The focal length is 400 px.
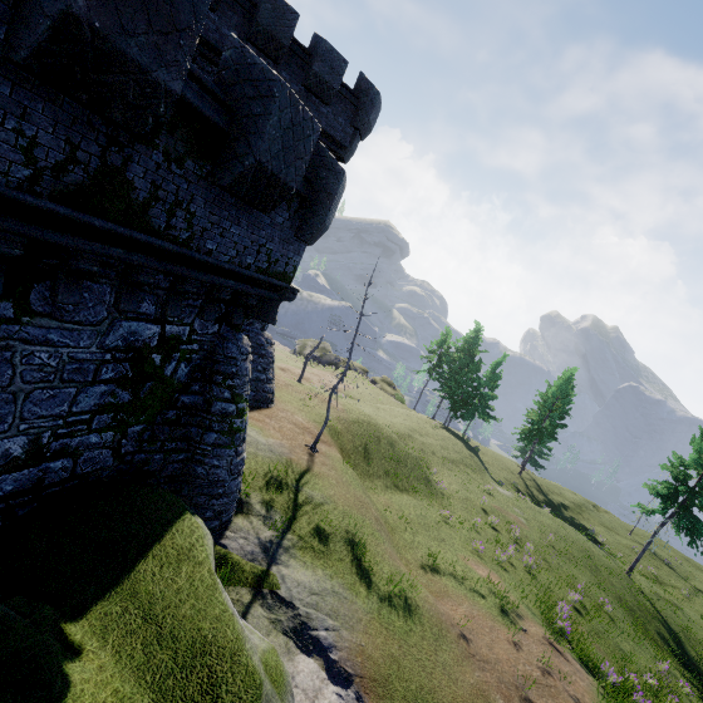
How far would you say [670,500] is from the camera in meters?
26.4

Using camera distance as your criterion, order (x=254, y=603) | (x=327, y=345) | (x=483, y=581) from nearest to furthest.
(x=254, y=603), (x=483, y=581), (x=327, y=345)

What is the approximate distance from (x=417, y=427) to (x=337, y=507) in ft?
75.7

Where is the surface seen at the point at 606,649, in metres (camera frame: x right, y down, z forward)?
(11.20, 13.07, 16.91)

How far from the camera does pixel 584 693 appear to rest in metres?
11.2

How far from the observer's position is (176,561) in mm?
7620

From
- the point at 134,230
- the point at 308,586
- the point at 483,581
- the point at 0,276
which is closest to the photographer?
the point at 0,276

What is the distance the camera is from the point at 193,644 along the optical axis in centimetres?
657

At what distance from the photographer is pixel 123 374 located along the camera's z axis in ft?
25.5

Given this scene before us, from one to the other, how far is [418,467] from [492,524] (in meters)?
5.36

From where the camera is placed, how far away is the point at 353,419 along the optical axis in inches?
951

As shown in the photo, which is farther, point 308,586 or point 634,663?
point 634,663

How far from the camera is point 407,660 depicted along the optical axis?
958 cm

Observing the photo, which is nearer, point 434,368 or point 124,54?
point 124,54

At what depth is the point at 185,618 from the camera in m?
6.84

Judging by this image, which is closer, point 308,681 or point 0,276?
point 0,276

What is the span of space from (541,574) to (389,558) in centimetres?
1206

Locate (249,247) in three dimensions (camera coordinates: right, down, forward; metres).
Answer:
(-2.12, -2.15, 8.51)

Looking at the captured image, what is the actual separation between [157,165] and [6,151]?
1.85 metres

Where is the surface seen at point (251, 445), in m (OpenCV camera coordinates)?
(-3.71, 3.53, 15.12)

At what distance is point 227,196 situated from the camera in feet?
24.3

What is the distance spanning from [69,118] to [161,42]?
1391 mm

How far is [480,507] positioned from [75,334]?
2443 cm
